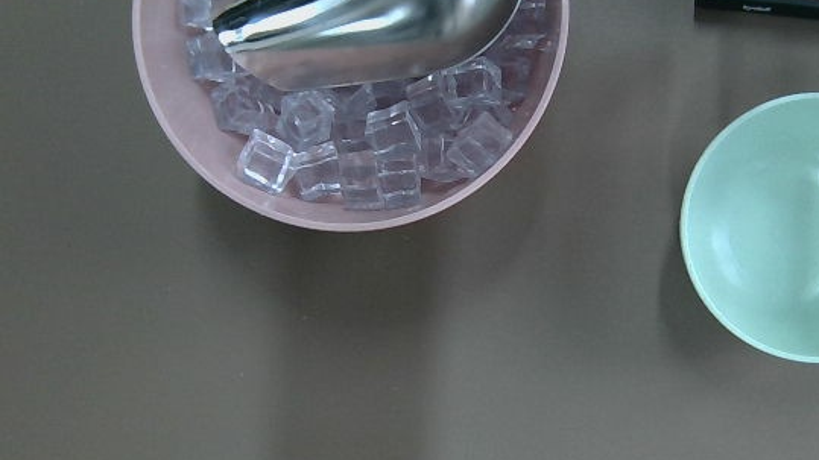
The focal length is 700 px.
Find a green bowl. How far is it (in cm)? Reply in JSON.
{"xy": [818, 226], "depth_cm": 40.0}
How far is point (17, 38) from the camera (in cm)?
42.5
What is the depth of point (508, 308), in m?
0.413
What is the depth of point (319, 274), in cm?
41.6
